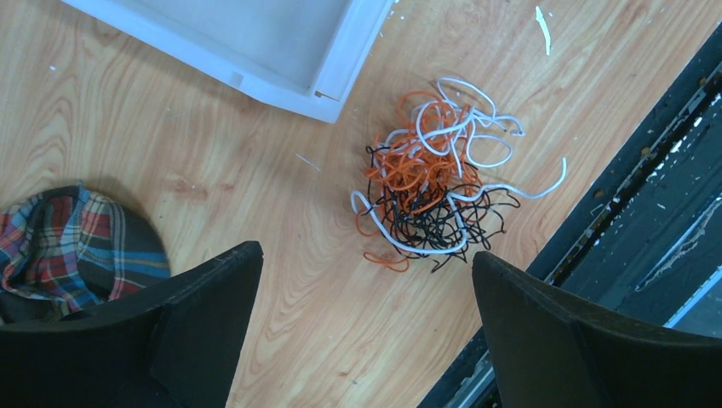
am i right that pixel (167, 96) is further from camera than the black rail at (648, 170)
nope
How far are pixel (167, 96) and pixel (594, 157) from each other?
13.0 in
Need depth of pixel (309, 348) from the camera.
13.5 in
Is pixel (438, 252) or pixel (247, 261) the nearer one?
pixel (247, 261)
